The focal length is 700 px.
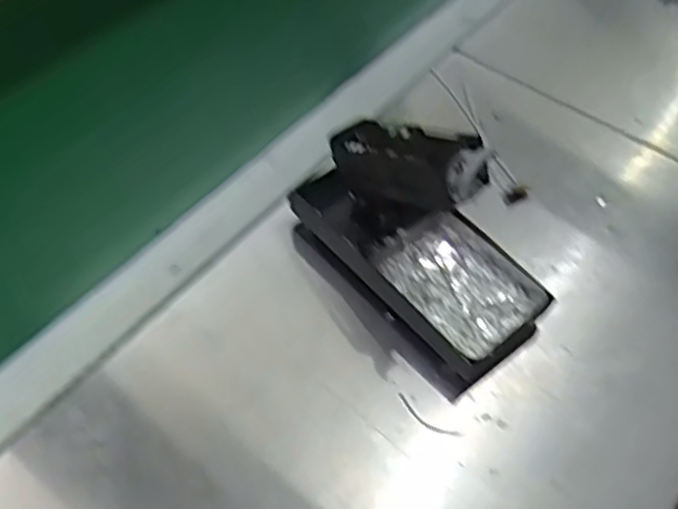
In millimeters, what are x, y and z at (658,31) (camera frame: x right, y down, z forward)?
(368, -258, 811)

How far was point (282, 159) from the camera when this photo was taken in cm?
50.3

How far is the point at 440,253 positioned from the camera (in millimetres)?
451

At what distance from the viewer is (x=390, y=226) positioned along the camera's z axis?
18.20 inches

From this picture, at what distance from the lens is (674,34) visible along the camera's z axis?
2.537 feet

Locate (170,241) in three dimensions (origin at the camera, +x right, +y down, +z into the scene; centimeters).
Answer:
(-10.9, -0.8, 45.4)

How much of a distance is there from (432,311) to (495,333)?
1.56 inches

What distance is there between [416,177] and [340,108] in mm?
156

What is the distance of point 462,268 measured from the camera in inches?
17.34

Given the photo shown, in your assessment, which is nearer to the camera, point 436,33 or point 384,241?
point 384,241

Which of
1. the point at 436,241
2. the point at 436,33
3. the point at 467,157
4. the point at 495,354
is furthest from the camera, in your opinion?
the point at 436,33

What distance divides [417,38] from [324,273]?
225 mm

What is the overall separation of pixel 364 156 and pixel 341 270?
0.08 m

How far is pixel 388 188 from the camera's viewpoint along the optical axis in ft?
1.32

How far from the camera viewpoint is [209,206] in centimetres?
47.9

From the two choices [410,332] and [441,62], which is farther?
[441,62]

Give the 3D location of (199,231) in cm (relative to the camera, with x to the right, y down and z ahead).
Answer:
(-9.3, -1.5, 46.8)

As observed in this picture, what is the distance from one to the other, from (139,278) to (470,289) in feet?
0.67

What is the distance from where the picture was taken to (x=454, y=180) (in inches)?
14.16

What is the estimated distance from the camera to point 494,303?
0.43m

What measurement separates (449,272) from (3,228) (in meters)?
0.44

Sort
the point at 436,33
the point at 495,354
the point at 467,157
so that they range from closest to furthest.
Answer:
the point at 467,157 → the point at 495,354 → the point at 436,33

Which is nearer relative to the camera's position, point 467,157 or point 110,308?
point 467,157
